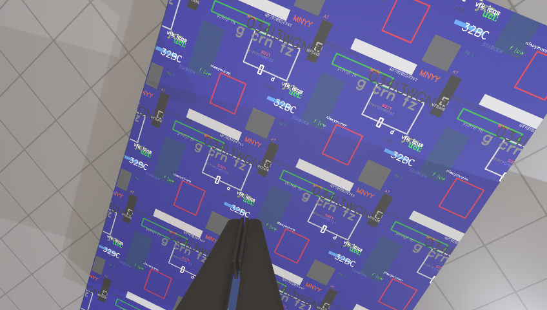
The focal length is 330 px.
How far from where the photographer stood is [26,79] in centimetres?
18.4

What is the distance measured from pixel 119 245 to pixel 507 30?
7.52 inches

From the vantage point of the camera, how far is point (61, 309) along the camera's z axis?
223mm

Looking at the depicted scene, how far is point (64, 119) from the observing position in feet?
0.613

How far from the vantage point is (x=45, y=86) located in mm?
184

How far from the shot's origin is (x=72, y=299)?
0.219 m

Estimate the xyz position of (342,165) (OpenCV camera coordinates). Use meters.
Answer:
(0.029, 0.004, 0.140)

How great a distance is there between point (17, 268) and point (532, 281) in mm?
304

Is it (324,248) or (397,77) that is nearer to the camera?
(397,77)

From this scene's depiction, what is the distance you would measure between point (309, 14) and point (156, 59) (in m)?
0.067

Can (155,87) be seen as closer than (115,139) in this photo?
Yes

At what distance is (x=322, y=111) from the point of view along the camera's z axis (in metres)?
0.135

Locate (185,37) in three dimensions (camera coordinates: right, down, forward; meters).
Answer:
(-0.036, -0.048, 0.137)

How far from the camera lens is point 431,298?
0.580 ft

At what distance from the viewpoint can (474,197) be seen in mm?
134

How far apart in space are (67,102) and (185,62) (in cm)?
8.9

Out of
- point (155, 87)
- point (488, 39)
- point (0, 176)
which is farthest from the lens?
point (0, 176)
